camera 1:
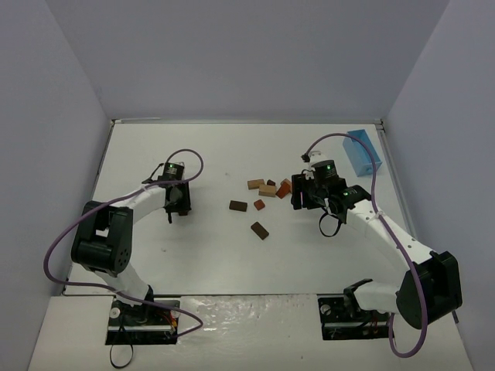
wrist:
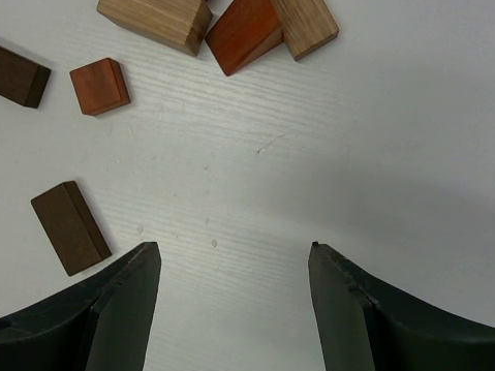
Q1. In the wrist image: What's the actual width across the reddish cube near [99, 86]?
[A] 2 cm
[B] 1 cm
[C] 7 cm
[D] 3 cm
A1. D

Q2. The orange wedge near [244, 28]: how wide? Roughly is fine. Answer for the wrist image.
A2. 3 cm.

